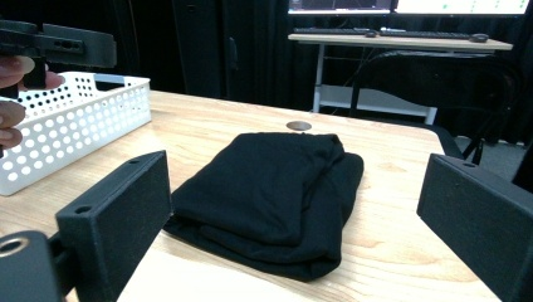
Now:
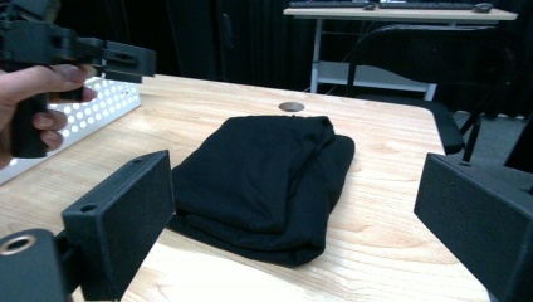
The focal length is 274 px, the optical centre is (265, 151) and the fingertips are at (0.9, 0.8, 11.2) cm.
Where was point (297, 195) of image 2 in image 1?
[310, 209]
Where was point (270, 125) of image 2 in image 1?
[281, 141]
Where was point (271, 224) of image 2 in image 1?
[285, 236]
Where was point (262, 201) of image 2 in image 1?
[275, 214]
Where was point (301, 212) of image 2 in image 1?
[315, 224]
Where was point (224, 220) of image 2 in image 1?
[238, 232]
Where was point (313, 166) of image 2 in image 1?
[324, 182]
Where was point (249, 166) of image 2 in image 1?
[261, 180]
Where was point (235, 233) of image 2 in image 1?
[249, 245]
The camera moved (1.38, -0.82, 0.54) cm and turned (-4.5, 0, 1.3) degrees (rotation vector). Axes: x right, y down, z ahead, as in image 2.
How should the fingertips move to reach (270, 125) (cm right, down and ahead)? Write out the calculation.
In image 1: (281, 141)
Lens distortion: small, but the parallax is too slight for a reliable depth
Depth by eye ≈ 36.5 cm
Right of the camera = (x − centre x) × depth / focal length = (270 − 265) × 36.5 / 274 = 0.7 cm
Down from the camera = (y − centre y) × depth / focal length = (125 − 151) × 36.5 / 274 = -3.5 cm
Offset = (right, down, depth) − fingertips = (0.7, -3.5, 36.5) − (0.9, 0.8, 11.2) = (-0.2, -4.3, 25.3) cm
Between the fingers? no
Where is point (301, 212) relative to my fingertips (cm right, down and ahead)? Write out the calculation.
In image 1: (315, 224)
Lens distortion: small
Without the rotation = (315, 224) rotated by (4.5, 0, -1.3) degrees = (316, 200)
Parallax in x = 316 − 301 = 15 px
Pixels from centre = 316 − 265 = 51 px
Depth = (focal length × move right − pixels from centre × move ahead) / parallax = (274 × 1.38 − 51 × 0.54) / 15 = (378.12 − 27.54) / 15 = 350.58 / 15 = 23.4 cm
Right of the camera = (x − centre x) × depth / focal length = (301 − 265) × 23.4 / 274 = 3.1 cm
Down from the camera = (y − centre y) × depth / focal length = (212 − 151) × 23.4 / 274 = 5.2 cm
Offset = (right, down, depth) − fingertips = (3.1, 5.2, 23.4) − (0.9, 0.8, 11.2) = (2.2, 4.4, 12.2) cm
Between the fingers? no
